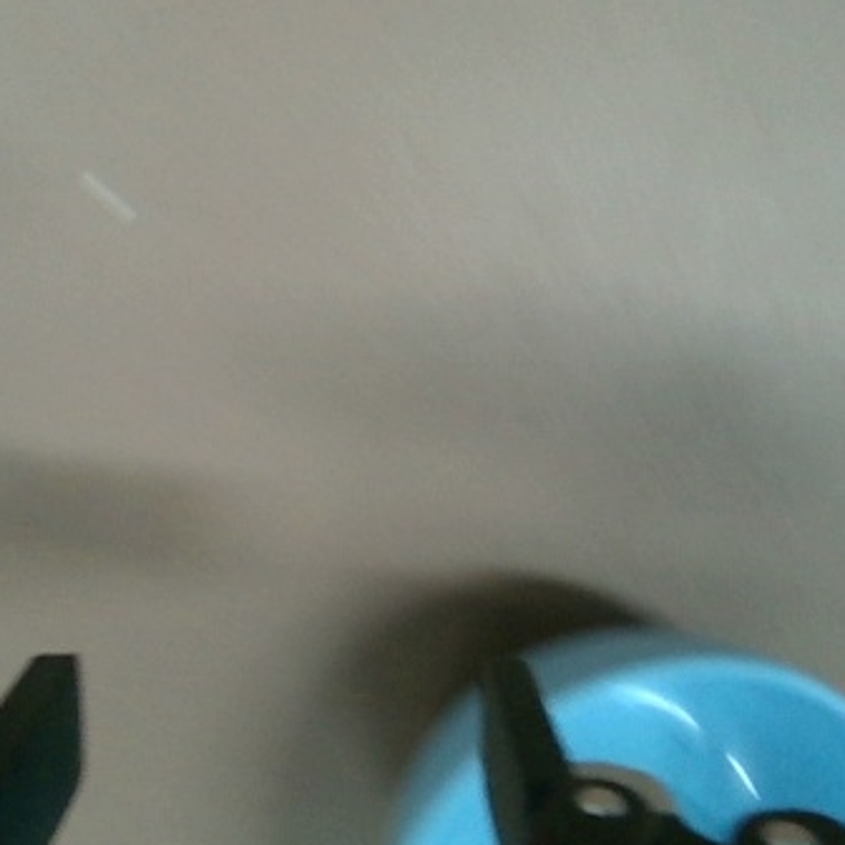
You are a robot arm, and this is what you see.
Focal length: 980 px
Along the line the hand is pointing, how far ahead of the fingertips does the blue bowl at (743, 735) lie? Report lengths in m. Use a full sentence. Along where the gripper points, the separation between its tips and the blue bowl at (743, 735) is 0.078 meters.
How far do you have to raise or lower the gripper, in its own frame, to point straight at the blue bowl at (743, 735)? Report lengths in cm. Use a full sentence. For the arm to point straight at the blue bowl at (743, 735), its up/down shift in the gripper frame is 3.7 centimeters down.
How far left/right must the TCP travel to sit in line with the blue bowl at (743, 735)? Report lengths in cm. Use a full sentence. For the fingers to line up with the blue bowl at (743, 735), the hand should shift 11.2 centimeters right.
